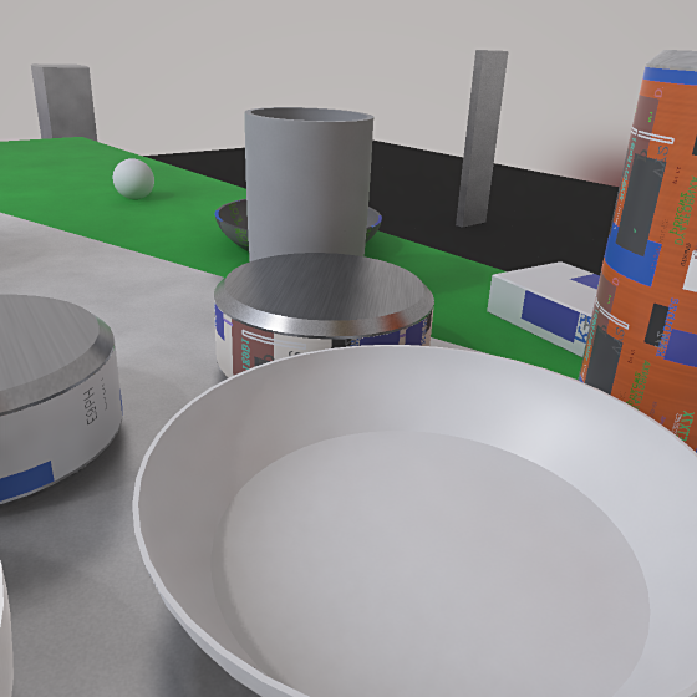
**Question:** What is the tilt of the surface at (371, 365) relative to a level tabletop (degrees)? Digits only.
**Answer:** 67

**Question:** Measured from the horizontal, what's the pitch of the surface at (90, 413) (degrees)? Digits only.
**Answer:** 90

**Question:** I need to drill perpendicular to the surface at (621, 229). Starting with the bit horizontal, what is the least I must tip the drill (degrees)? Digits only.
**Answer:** 0

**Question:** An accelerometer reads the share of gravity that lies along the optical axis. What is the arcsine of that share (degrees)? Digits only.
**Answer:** 25

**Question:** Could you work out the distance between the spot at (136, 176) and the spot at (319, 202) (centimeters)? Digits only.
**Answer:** 26

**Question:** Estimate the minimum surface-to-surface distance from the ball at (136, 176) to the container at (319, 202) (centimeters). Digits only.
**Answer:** 20

